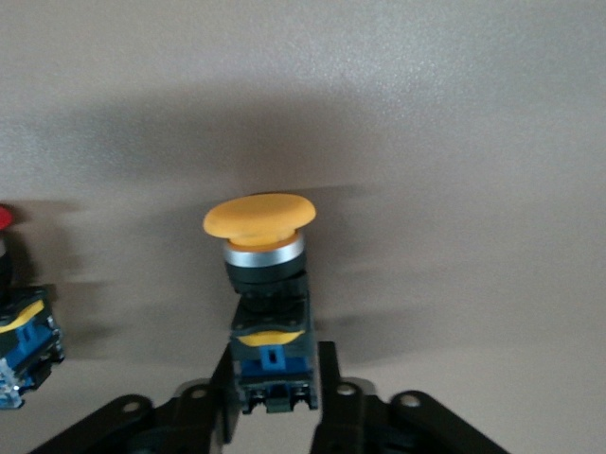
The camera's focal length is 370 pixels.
What is the maximum extent of the yellow cap at pixel <258, 218>?
About 1.6 inches.
Find the depth of the yellow cap at pixel <258, 218>.
Depth: 4.8 inches.
